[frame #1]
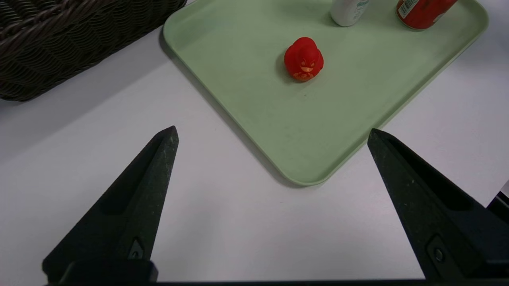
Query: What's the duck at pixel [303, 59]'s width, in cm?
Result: Approx. 4.2 cm.
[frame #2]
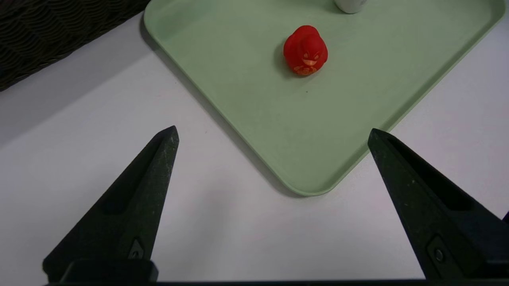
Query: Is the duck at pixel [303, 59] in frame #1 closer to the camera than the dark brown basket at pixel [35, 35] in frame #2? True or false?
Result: False.
